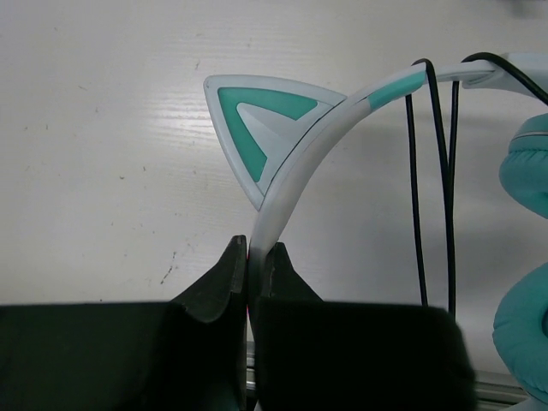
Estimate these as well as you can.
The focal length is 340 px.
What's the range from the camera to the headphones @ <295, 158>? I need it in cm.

around 12.1 centimeters

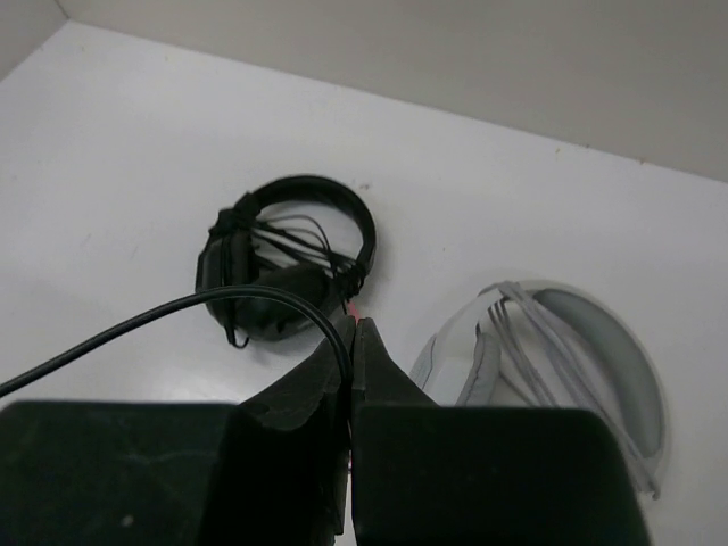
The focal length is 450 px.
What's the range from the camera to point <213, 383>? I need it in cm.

around 41.5 centimeters

